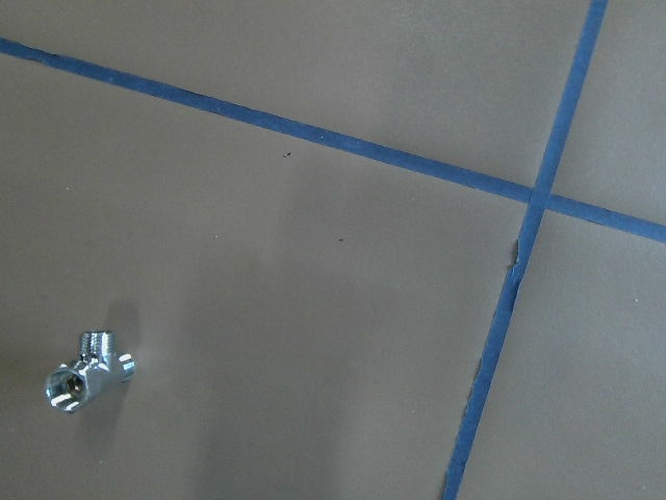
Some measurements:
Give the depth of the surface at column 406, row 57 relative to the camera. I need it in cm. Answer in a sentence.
It's about 30.7 cm away.
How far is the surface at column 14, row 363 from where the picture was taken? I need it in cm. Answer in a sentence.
That's 31.8 cm.
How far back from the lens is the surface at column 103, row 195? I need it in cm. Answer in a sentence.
It's roughly 31.8 cm from the lens.
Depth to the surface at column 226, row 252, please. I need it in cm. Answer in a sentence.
That's 31.1 cm.
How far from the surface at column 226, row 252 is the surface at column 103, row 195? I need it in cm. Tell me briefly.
About 9.1 cm, straight-line.
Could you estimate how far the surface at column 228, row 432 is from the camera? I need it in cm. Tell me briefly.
Estimated at 30.7 cm.
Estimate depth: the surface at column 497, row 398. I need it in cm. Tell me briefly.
29.6 cm.
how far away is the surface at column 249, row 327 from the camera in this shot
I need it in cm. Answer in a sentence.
I'd say 30.8 cm.
